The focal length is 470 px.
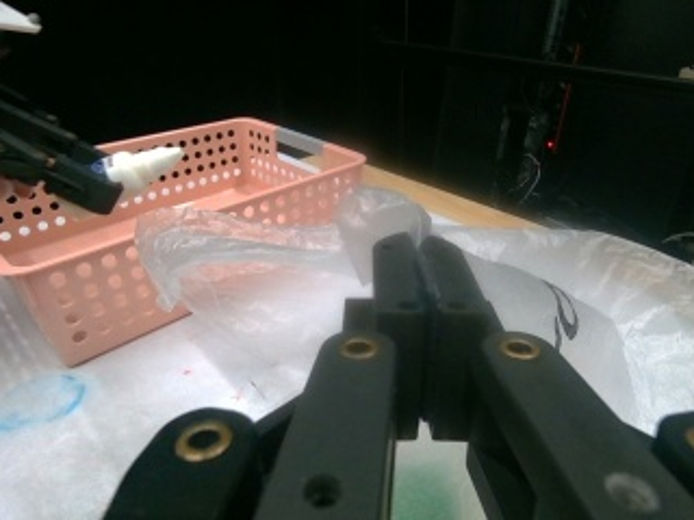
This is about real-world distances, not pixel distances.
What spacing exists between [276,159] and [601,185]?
1635 millimetres

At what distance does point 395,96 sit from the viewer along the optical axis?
5.076 feet

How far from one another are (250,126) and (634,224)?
1613 millimetres

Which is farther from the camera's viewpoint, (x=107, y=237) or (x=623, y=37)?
(x=623, y=37)

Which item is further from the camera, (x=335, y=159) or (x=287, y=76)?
(x=287, y=76)

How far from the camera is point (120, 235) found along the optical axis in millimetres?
475

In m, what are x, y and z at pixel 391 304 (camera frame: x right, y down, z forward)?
(0.008, 0.008, 0.084)

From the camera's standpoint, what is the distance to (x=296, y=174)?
0.51 m

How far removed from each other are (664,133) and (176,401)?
1.76m

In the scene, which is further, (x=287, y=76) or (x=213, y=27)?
(x=287, y=76)

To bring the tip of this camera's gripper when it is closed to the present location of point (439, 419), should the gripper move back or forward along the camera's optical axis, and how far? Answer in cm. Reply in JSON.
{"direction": "back", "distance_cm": 2.8}

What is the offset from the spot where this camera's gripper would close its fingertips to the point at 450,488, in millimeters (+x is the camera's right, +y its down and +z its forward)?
(36, 107, 118)

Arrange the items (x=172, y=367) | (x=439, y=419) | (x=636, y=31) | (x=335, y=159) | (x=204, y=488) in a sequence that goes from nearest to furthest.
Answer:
(x=204, y=488) < (x=439, y=419) < (x=172, y=367) < (x=335, y=159) < (x=636, y=31)

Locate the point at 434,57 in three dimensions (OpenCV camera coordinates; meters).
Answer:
(0.243, -0.560, 1.285)

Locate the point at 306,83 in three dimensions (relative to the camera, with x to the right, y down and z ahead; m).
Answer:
(-0.115, -0.517, 1.385)

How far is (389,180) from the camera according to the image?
0.64m

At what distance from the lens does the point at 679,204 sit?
1.50m

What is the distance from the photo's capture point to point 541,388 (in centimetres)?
6.1

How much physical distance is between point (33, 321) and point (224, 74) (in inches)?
37.77

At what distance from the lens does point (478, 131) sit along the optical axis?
1694 millimetres

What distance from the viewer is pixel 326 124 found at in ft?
4.86

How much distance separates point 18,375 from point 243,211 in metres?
0.18

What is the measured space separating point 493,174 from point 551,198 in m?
0.34

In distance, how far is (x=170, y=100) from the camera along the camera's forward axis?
43.08 inches

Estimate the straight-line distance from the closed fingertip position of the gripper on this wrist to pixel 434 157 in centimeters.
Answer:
165.7

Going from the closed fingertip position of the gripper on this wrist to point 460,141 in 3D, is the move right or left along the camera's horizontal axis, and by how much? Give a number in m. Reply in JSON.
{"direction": "right", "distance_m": 0.400}

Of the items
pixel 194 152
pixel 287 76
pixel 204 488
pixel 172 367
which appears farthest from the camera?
pixel 287 76
